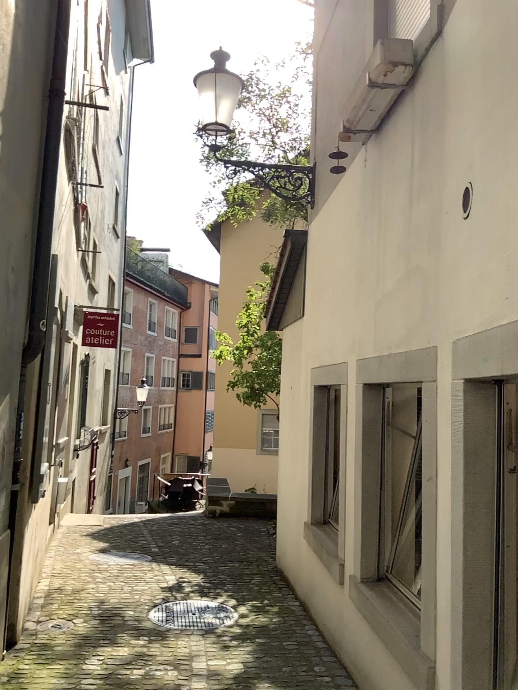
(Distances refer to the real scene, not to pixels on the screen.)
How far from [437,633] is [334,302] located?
256 centimetres

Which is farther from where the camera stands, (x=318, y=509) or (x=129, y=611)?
(x=318, y=509)

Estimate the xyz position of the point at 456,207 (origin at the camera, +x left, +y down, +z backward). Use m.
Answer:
(-0.75, -0.52, -2.21)

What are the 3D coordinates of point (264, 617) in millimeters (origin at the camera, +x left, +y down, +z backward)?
(-34, 2156, -4523)

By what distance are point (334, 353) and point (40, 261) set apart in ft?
6.87

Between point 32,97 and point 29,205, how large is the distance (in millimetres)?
613

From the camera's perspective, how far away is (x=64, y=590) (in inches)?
194

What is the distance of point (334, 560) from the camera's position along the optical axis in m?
4.01

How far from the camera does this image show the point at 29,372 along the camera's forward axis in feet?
12.3

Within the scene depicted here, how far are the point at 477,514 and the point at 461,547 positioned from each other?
0.13 m

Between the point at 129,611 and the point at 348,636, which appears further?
the point at 129,611

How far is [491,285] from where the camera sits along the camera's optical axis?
1.79 metres

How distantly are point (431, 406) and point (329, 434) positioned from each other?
8.13 ft

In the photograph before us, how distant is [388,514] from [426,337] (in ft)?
4.86

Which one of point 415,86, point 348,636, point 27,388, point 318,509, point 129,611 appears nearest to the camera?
point 415,86

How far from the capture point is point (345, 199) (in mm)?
4180

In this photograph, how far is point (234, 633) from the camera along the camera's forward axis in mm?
4141

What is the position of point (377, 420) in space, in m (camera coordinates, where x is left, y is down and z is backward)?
(-0.74, 0.49, -3.65)

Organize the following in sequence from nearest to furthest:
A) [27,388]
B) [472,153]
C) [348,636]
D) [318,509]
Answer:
[472,153] < [348,636] < [27,388] < [318,509]

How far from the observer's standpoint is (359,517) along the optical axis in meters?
3.57

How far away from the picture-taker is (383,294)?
3.24m

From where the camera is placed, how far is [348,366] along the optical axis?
3.82m

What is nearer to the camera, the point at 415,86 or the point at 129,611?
the point at 415,86
